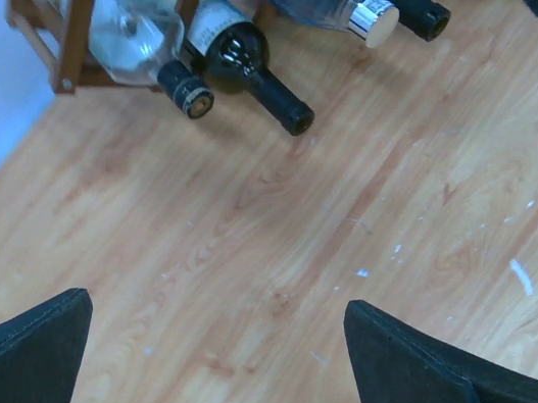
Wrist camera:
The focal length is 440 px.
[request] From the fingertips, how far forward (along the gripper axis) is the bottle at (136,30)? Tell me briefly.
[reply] About 31.1 cm.
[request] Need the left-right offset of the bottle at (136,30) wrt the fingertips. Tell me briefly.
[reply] Around 7.7 cm left.
